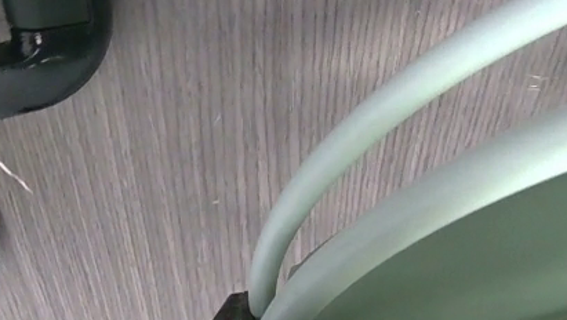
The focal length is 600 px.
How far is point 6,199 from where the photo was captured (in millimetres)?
231

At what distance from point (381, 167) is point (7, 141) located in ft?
0.44

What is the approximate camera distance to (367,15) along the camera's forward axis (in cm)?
17.6

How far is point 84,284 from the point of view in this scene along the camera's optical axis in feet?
0.84

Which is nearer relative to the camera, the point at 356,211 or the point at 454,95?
the point at 454,95

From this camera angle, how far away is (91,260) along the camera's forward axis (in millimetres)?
245

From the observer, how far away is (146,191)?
22.1 centimetres

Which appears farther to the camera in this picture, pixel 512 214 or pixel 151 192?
pixel 151 192

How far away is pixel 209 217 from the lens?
225mm

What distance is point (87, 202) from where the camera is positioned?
22.7cm

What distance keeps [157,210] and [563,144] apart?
176mm

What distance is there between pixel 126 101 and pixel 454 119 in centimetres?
10.6

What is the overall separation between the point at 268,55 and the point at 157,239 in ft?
0.30

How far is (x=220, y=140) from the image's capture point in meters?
0.20

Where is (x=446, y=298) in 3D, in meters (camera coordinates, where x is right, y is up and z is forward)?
(0.024, -0.021, 0.087)

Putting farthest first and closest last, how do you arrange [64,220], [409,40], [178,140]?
[64,220], [178,140], [409,40]

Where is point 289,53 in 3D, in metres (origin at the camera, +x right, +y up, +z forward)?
(0.002, 0.032, 0.184)

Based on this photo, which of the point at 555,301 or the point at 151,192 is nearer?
the point at 555,301

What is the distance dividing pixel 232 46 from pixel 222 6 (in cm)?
1.2

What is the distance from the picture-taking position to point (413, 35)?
17.7cm

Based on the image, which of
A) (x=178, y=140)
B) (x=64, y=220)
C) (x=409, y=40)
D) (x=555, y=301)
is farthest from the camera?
(x=64, y=220)

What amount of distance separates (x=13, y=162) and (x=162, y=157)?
0.06 metres

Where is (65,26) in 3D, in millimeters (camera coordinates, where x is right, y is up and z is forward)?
(-58, 35, 164)
